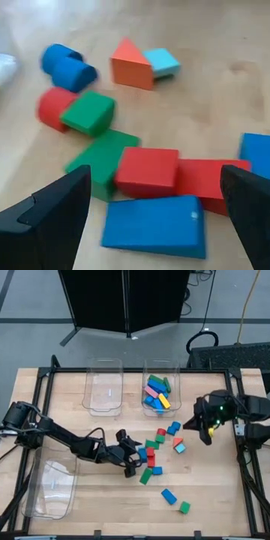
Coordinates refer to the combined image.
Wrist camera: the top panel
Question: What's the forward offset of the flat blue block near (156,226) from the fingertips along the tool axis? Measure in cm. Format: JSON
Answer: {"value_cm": 1.6}

